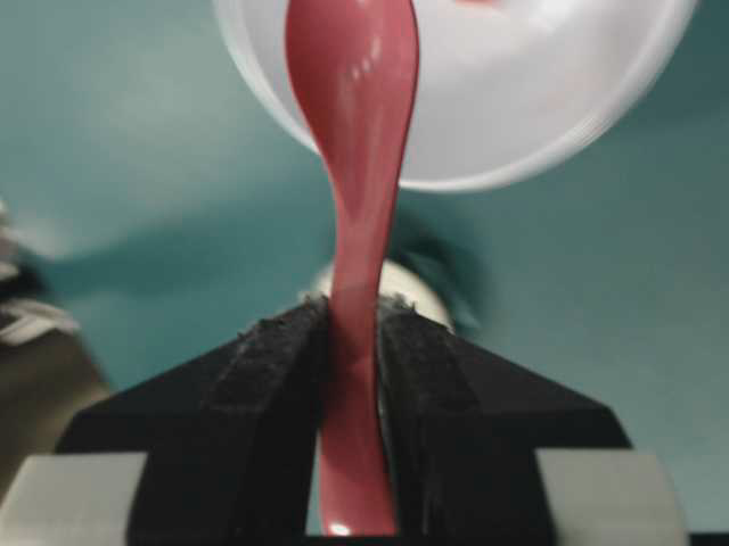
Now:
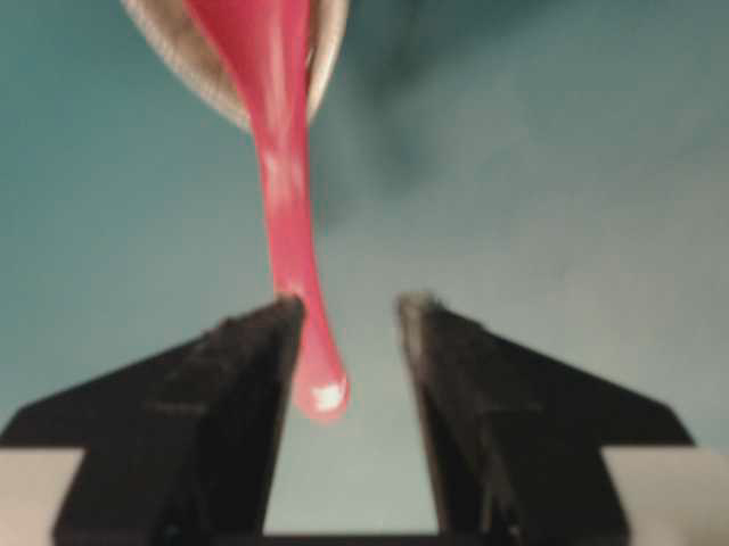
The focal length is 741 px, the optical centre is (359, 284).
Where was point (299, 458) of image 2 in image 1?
out of view
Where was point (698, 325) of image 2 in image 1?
out of view
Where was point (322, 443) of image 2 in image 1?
out of view
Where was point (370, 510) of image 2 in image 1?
out of view
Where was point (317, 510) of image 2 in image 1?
out of view
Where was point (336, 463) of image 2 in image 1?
out of view
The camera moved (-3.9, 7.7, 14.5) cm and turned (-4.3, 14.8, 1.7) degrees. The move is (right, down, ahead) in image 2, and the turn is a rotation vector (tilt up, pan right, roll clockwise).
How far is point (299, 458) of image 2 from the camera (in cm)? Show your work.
Same point in image 1: out of view, so can't triangulate
Depth ≈ 28.4 cm
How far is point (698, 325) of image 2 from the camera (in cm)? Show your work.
Same point in image 1: out of view, so can't triangulate
Depth ≈ 22.4 cm
